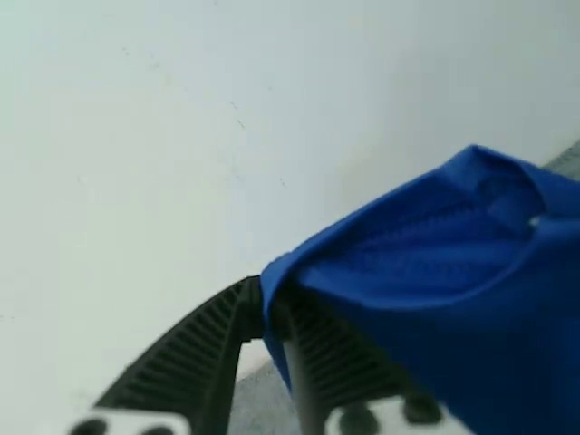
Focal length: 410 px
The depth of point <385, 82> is 33.5 centimetres.
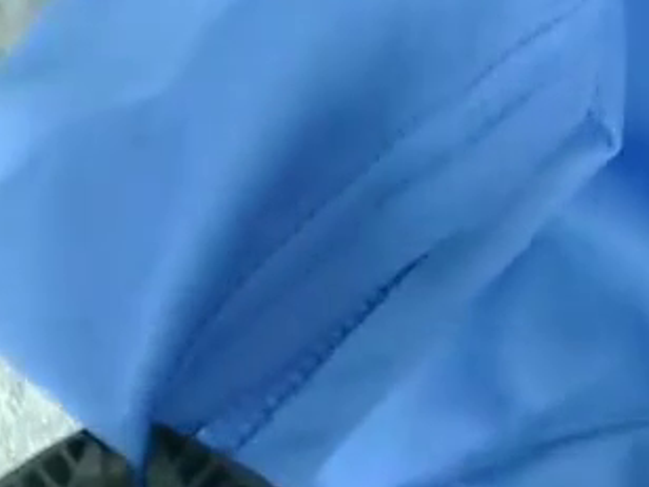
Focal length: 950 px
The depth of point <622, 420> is 24.2 centimetres.
